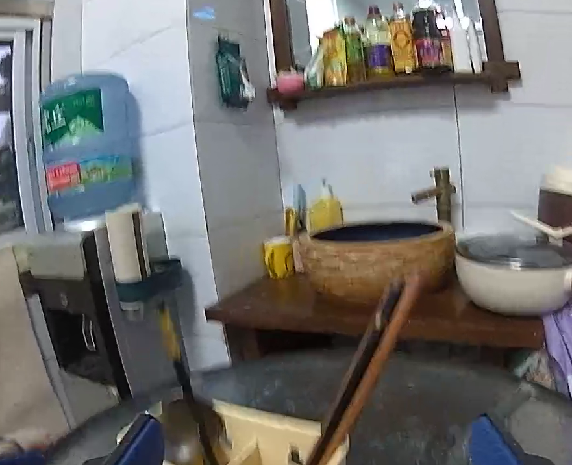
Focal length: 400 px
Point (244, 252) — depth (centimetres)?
~116.6 centimetres

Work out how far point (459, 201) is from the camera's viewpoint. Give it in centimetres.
~109.1 centimetres

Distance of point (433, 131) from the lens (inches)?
~43.1 inches

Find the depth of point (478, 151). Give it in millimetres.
~1042 millimetres

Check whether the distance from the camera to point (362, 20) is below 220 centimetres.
yes

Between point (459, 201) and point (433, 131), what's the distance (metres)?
~0.220 metres

